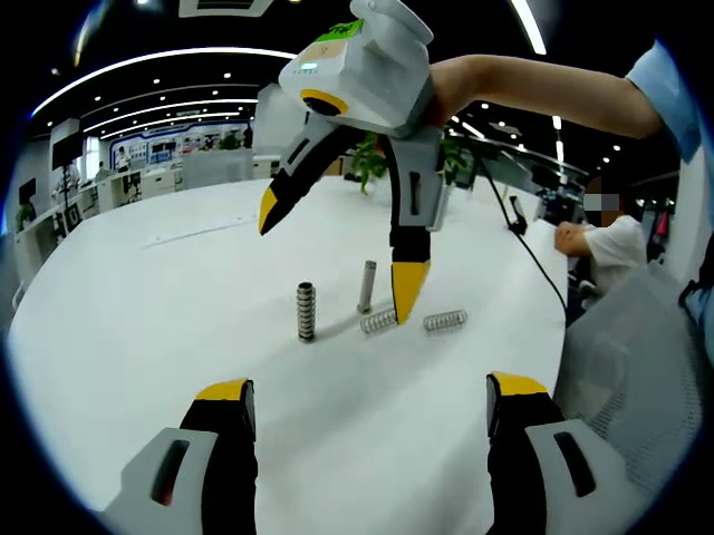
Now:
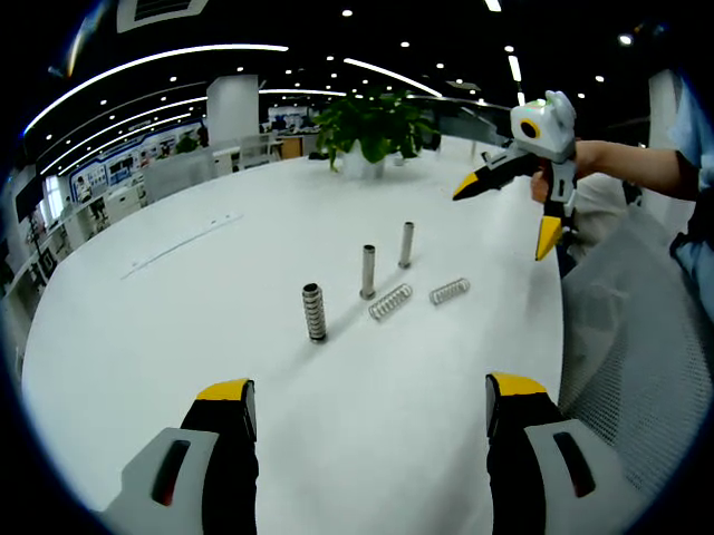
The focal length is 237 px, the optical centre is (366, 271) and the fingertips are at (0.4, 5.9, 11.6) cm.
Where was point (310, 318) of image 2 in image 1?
[301, 315]
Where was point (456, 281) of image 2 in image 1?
[454, 312]
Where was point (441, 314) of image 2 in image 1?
[432, 340]
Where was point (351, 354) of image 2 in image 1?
[334, 359]
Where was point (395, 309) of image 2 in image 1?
[387, 328]
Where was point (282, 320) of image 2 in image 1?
[278, 316]
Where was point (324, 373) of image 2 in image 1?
[303, 371]
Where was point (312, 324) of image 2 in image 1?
[303, 322]
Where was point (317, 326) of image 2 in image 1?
[307, 324]
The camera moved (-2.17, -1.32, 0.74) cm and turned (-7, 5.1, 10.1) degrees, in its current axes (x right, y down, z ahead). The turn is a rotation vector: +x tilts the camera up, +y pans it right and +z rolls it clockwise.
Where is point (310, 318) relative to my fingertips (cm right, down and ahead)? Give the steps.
Match in image 1: (301, 315)
Lens distortion: small
Corrected for the turn = (301, 315) rotated by (7, -5.1, -10.1) degrees = (286, 299)
Shift in x = 286 - 310 = -24 px
Pixels from centre = 286 - 366 = -80 px
Depth = (focal length * move right - pixels from centre * move ahead) / shift = (237 * (-2.17) - (-80) * 0.74) / (-24) = (-514.29 - (-59.2)) / (-24) = -455.09 / (-24) = 19.0 cm
Right of the camera ~ -4.6 cm
Down from the camera ~ 3.9 cm
From the fingertips = (right, down, depth) - fingertips = (-4.6, 3.9, 19.0) - (0.4, 5.9, 11.6) = (-5.0, -2.0, 7.4) cm
Between the fingers? no
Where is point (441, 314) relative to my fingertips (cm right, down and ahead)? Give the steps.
Match in image 1: (432, 340)
Lens distortion: small
Corrected for the turn = (432, 340) rotated by (7, -5.1, -10.1) degrees = (417, 298)
Shift in x = 417 - 441 = -24 px
Pixels from centre = 417 - 366 = 51 px
Depth = (focal length * move right - pixels from centre * move ahead) / shift = (237 * (-2.17) - 51 * 0.74) / (-24) = (-514.29 - 37.74) / (-24) = -552.03 / (-24) = 23.0 cm
Right of the camera ~ 7.6 cm
Down from the camera ~ 4.5 cm
From the fingertips = (right, down, depth) - fingertips = (7.6, 4.5, 23.0) - (0.4, 5.9, 11.6) = (7.2, -1.4, 11.4) cm
Between the fingers? no
